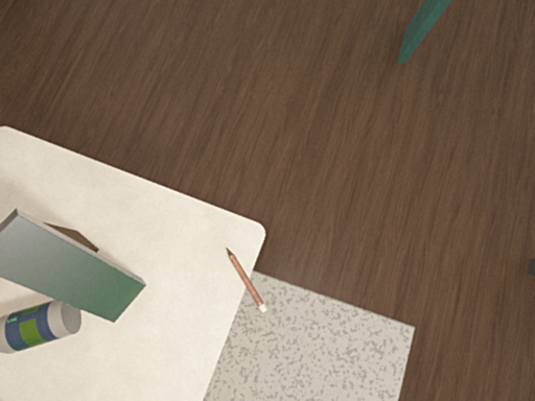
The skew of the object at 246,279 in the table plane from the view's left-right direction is 58°.
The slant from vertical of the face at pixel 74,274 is 41°.
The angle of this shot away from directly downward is 12°.
